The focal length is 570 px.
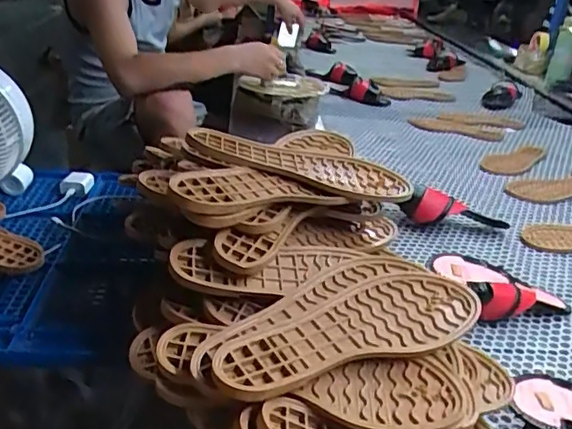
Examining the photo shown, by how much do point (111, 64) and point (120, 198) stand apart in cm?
37.4

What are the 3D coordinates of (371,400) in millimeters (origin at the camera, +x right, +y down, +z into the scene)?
(69, 151, 463)

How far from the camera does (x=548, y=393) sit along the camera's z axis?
22.23 inches

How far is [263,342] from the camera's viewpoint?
0.475 m

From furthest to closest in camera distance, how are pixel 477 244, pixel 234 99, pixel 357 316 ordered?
pixel 234 99
pixel 477 244
pixel 357 316

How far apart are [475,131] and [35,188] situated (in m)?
1.072

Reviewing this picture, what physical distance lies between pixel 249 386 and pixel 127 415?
39.3 centimetres

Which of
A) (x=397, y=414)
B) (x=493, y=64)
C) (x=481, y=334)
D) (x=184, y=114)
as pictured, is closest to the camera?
(x=397, y=414)

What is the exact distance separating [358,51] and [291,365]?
177.9 cm

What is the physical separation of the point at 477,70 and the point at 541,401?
150.9 cm

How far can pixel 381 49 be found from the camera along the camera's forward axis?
7.259ft

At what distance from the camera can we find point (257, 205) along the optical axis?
55.7 cm

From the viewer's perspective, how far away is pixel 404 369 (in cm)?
48.4

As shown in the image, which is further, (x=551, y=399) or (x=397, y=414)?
(x=551, y=399)

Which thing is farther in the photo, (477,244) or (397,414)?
(477,244)

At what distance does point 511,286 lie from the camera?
767mm

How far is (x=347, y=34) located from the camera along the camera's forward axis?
6.956 feet

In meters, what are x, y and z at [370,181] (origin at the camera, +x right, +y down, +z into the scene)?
(0.093, -0.036, 0.627)

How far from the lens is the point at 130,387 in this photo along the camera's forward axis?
74.7 centimetres

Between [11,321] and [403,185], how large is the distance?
1.528 feet

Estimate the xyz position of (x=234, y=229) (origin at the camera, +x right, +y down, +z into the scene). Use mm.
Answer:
(-49, 15, 545)

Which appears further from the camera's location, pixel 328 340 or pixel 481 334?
pixel 481 334

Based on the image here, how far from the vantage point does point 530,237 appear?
0.995 metres
